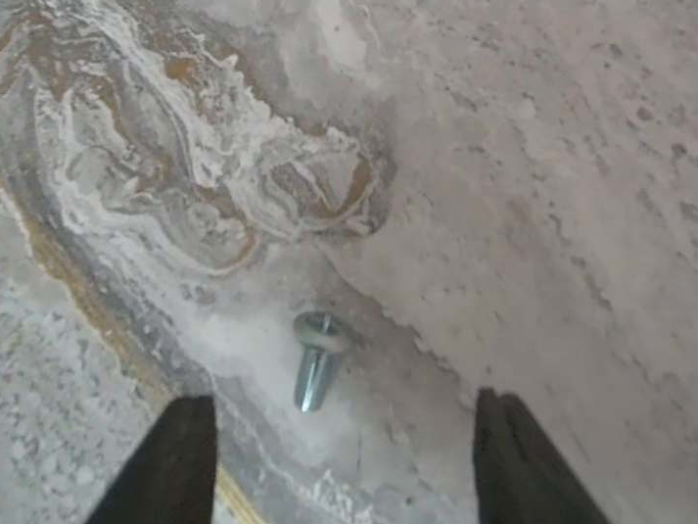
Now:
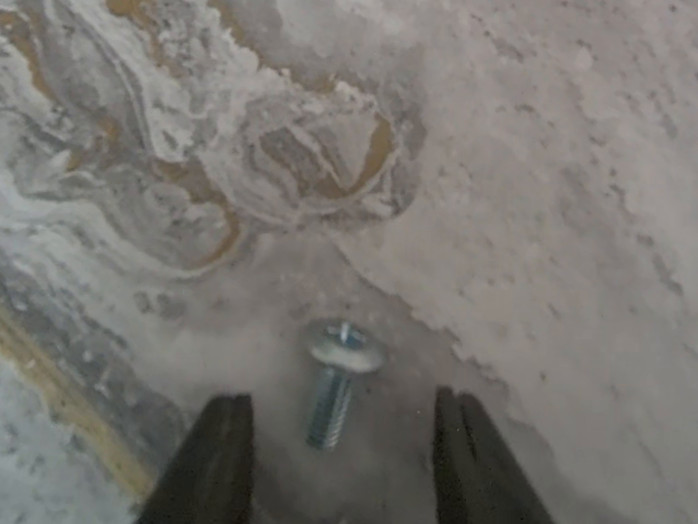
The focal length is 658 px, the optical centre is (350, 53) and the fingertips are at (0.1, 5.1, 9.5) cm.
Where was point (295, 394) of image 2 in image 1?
[291, 369]
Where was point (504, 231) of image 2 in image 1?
[458, 249]
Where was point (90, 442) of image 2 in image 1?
[147, 392]
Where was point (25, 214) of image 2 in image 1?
[108, 223]
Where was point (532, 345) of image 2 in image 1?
[480, 344]
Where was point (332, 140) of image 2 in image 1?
[324, 173]
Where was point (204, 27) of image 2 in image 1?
[232, 86]
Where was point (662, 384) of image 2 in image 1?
[591, 385]
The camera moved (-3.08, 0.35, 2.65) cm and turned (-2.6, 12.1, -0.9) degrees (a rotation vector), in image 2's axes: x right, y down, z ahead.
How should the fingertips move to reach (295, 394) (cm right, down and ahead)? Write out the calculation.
In image 1: (291, 369)
Lens distortion: small
Without the rotation = (291, 369) rotated by (2.6, -12.1, 0.9) degrees = (144, 343)
Parallax in x = 144 − 295 = -151 px
Pixels from centre = 144 − 350 = -206 px
Depth = (focal length × move right − pixels from centre × move ahead) / parallax = (658 × (-3.08) − (-206) × 2.65) / (-151) = (-2026.64 − (-545.9)) / (-151) = -1480.74 / (-151) = 9.8 cm
Right of the camera ≈ -0.8 cm
Down from the camera ≈ 4.7 cm
Offset = (right, down, depth) − fingertips = (-0.8, 4.7, 9.8) − (0.1, 5.1, 9.5) = (-0.9, -0.4, 0.3) cm
Between the fingers? yes
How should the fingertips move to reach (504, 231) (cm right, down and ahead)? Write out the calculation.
In image 1: (458, 249)
Lens distortion: small
Without the rotation = (458, 249) rotated by (2.6, -12.1, 0.9) degrees = (315, 215)
Parallax in x = 315 − 504 = -189 px
Pixels from centre = 315 − 350 = -35 px
Depth = (focal length × move right − pixels from centre × move ahead) / parallax = (658 × (-3.08) − (-35) × 2.65) / (-189) = (-2026.64 − (-92.75)) / (-189) = -1933.89 / (-189) = 10.2 cm
Right of the camera ≈ 2.4 cm
Down from the camera ≈ 2.6 cm
Offset = (right, down, depth) − fingertips = (2.4, 2.6, 10.2) − (0.1, 5.1, 9.5) = (2.3, -2.5, 0.7) cm
Between the fingers? no
